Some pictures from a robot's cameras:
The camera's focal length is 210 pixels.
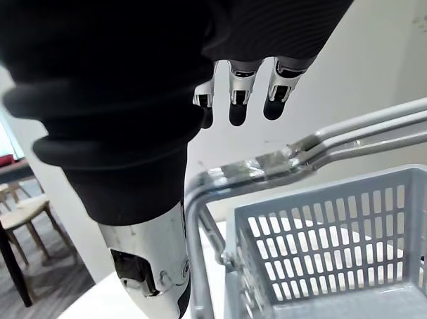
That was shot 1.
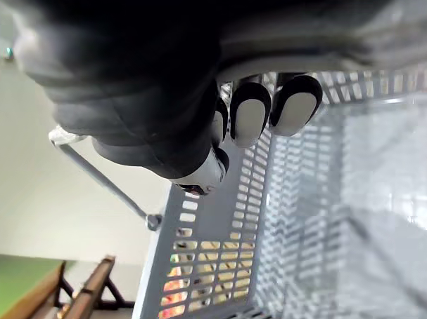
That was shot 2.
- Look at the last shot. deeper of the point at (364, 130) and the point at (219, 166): The point at (364, 130).
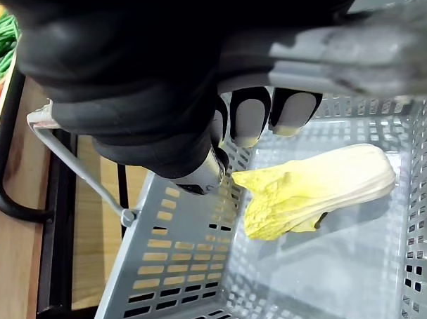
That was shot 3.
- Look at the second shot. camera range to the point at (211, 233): 0.237 m.
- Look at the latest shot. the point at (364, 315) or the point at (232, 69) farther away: The point at (364, 315).
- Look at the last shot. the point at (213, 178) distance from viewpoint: 0.103 m.
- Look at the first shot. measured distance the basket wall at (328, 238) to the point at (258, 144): 0.349 m.
